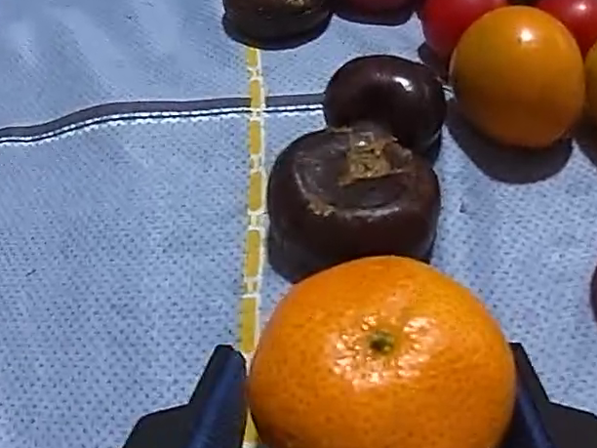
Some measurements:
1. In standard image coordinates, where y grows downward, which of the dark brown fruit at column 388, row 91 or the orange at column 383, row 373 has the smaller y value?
the dark brown fruit
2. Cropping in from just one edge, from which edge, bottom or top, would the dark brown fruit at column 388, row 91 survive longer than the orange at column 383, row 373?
bottom
